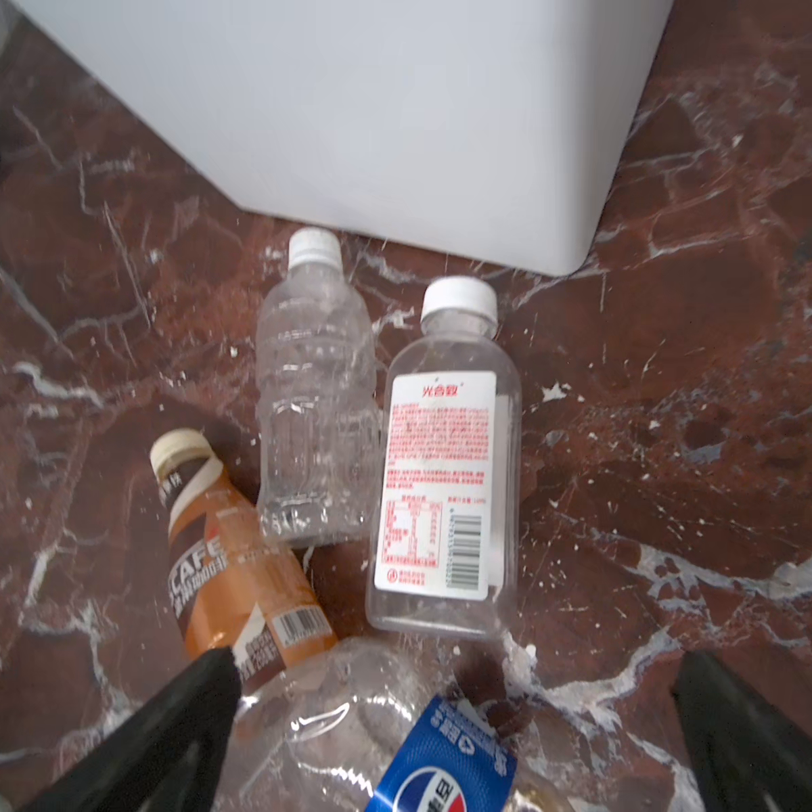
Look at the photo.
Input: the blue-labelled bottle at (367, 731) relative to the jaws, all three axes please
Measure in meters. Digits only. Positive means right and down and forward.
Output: [-0.031, 0.098, 0.045]
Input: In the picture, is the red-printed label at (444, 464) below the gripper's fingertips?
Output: No.
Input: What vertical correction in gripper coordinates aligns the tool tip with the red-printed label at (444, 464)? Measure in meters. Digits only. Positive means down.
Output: 0.024
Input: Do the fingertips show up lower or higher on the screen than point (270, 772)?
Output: Higher.
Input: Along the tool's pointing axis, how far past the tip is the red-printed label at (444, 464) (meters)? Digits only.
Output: 0.109
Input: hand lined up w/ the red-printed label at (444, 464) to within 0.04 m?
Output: Yes.
